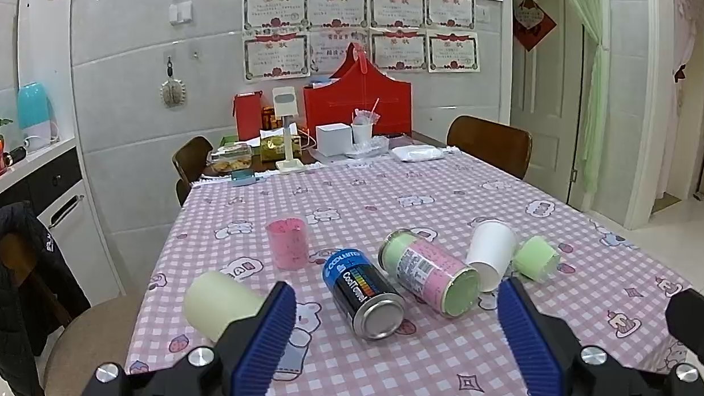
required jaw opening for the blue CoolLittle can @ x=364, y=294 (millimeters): 64
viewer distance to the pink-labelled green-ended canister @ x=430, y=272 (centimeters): 40.4
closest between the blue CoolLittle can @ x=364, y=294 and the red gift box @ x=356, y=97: blue CoolLittle can
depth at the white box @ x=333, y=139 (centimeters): 110.4
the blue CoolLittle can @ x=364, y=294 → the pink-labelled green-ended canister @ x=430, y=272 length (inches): 3.4
